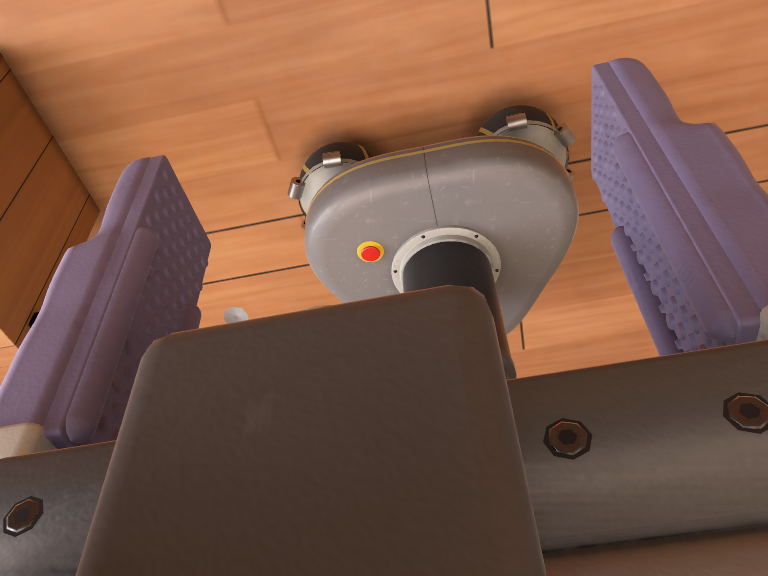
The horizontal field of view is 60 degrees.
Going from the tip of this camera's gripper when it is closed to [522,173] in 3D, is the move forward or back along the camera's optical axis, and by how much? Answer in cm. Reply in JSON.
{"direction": "forward", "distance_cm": 92.2}

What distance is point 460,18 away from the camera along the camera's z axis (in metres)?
1.16

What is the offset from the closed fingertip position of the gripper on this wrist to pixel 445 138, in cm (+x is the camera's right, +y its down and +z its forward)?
(12.2, -26.7, 116.6)

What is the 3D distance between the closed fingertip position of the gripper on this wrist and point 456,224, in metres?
1.00

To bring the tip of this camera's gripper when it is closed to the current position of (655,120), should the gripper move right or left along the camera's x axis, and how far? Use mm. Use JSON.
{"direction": "right", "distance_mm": 49}

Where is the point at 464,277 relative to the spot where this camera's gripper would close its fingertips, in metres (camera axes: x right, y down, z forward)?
(0.130, 0.012, 0.920)

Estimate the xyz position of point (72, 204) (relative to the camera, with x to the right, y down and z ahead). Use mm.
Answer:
(-613, -164, 1314)

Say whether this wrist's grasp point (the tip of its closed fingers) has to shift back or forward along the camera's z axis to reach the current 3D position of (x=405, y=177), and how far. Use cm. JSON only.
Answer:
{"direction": "forward", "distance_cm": 93.0}

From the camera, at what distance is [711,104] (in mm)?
1288

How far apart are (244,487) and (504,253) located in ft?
3.83

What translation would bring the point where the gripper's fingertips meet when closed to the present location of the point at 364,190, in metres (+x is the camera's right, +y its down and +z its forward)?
(-0.032, -0.131, 0.940)

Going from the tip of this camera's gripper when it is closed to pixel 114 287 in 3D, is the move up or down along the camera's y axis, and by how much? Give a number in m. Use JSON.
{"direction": "down", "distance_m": 0.029}

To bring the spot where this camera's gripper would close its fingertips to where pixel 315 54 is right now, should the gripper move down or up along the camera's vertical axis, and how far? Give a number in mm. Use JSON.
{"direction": "up", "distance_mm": 389}

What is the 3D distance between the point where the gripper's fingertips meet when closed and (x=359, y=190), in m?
0.95

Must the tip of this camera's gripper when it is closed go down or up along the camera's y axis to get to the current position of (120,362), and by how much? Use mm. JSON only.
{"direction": "down", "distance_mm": 42}

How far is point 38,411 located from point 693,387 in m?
0.09

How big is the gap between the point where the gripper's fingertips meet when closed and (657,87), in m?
0.06

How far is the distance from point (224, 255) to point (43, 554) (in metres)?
1.48

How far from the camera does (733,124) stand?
4.329 feet

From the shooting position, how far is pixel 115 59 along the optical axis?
119.1cm
